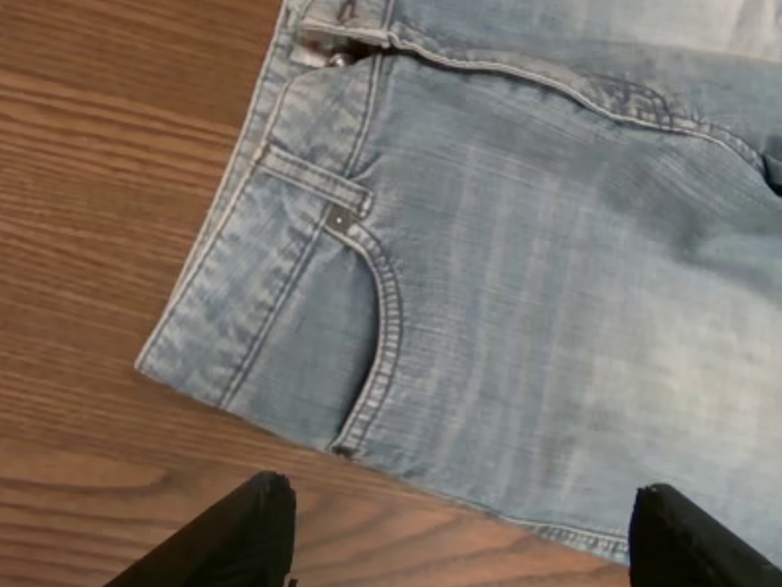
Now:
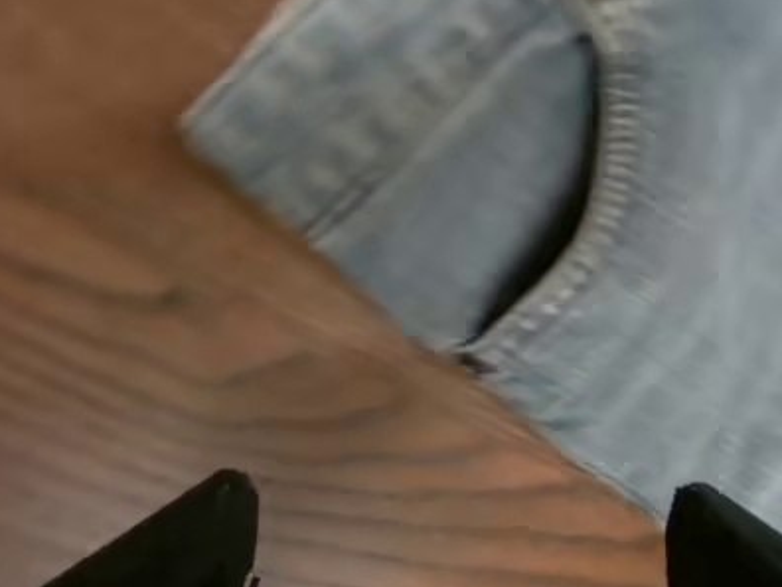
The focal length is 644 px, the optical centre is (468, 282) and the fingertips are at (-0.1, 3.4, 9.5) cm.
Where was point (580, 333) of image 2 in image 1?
[399, 412]
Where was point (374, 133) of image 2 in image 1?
[242, 337]
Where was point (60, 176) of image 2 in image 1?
[80, 426]
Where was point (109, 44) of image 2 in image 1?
[88, 340]
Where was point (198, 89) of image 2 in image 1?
[141, 347]
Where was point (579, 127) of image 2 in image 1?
[368, 294]
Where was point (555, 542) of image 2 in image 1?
[460, 561]
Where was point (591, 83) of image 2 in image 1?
[366, 269]
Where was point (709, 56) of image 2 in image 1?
[430, 230]
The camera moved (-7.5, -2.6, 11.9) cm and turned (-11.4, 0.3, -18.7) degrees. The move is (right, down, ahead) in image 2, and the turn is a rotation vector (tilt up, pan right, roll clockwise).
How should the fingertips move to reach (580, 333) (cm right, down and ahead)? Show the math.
Same point in image 1: (399, 412)
Lens distortion: small
Without the rotation = (399, 412) rotated by (11.4, -0.3, 18.7) degrees = (380, 256)
Parallax in x = 380 - 580 = -200 px
Pixels from centre = 380 - 468 = -88 px
Depth = (focal length * move right - pixels from centre * move ahead) / parallax = (644 * (-7.5) - (-88) * 11.9) / (-200) = (-4830 - (-1047.2)) / (-200) = -3782.8 / (-200) = 18.9 cm
Right of the camera = (x - centre x) * depth / focal length = (580 - 468) * 18.9 / 644 = 3.3 cm
Down from the camera = (y - centre y) * depth / focal length = (333 - 282) * 18.9 / 644 = 1.5 cm
From the fingertips = (right, down, depth) - fingertips = (3.3, 1.5, 18.9) - (-0.1, 3.4, 9.5) = (3.4, -1.9, 9.4) cm
Between the fingers? no
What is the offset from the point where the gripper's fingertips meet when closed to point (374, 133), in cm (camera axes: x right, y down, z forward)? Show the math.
Same point in image 1: (242, 337)
Lens distortion: small
Without the rotation = (242, 337) rotated by (11.4, -0.3, 18.7) degrees = (250, 133)
Parallax in x = 250 - 374 = -124 px
Pixels from centre = 250 - 468 = -218 px
Depth = (focal length * move right - pixels from centre * move ahead) / parallax = (644 * (-7.5) - (-218) * 11.9) / (-124) = (-4830 - (-2594.2)) / (-124) = -2235.8 / (-124) = 18.0 cm
Right of the camera = (x - centre x) * depth / focal length = (374 - 468) * 18.0 / 644 = -2.6 cm
Down from the camera = (y - centre y) * depth / focal length = (133 - 282) * 18.0 / 644 = -4.2 cm
From the fingertips = (right, down, depth) - fingertips = (-2.6, -4.2, 18.0) - (-0.1, 3.4, 9.5) = (-2.5, -7.6, 8.5) cm
Between the fingers? no
